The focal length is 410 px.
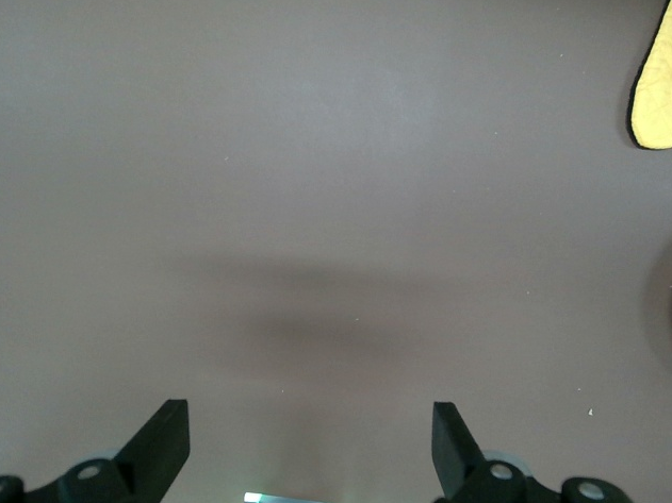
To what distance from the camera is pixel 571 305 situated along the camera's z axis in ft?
1.977

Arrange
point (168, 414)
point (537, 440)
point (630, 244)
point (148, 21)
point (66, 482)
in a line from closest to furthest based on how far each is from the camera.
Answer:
point (66, 482) → point (168, 414) → point (148, 21) → point (630, 244) → point (537, 440)

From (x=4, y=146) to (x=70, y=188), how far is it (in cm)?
10.3

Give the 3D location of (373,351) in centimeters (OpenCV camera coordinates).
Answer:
(5.6, 15.0, 61.7)

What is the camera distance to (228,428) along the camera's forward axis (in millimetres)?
646

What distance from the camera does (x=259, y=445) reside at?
0.651m

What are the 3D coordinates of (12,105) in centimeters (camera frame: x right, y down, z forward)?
(-44.0, -19.9, 56.2)

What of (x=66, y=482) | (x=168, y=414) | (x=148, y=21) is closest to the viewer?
(x=66, y=482)

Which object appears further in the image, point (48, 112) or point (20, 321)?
point (20, 321)

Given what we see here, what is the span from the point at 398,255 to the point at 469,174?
0.485 ft

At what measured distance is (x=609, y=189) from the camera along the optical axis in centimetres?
57.1

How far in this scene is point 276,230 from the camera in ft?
1.884

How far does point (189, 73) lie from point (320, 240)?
0.283 metres

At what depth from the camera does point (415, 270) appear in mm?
593

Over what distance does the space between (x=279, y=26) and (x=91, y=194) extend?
1.144 feet

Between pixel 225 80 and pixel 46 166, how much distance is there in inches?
11.06

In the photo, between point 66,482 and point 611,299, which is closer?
point 66,482

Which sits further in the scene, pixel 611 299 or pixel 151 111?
pixel 611 299

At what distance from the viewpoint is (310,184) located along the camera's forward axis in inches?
22.06

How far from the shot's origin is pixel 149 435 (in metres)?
0.124

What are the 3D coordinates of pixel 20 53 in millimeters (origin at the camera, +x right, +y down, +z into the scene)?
(-418, -263, 549)

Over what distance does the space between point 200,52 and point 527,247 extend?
1.716 feet

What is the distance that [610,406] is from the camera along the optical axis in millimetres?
632
